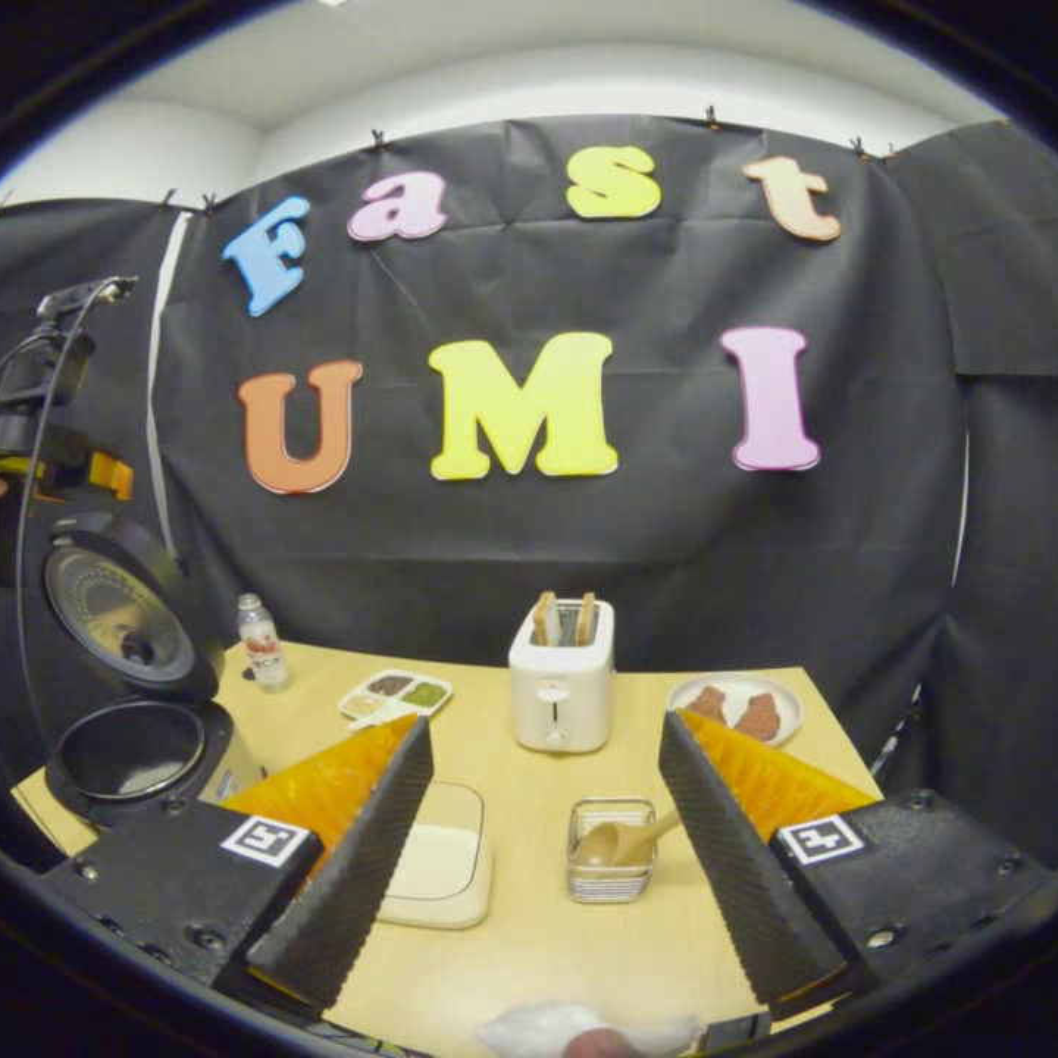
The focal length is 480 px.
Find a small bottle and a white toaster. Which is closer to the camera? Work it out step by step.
Small bottle: pixel (257, 626), depth ≈ 70.1 cm
White toaster: pixel (557, 673), depth ≈ 54.4 cm
Depths: 54.4 < 70.1
Closer to the camera: white toaster
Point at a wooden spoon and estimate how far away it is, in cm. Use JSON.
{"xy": [616, 847], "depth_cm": 31.6}
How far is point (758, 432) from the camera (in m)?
0.781
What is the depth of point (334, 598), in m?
0.978
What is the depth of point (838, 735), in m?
0.527
